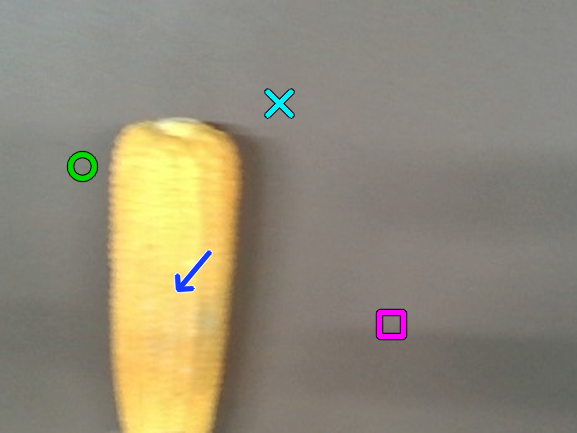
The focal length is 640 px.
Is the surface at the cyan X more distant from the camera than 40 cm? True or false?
False
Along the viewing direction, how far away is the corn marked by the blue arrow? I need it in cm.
26.1 cm
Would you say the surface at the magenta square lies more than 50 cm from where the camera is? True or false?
False
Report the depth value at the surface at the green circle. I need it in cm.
29.5 cm
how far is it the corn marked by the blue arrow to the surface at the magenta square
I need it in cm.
10.0 cm
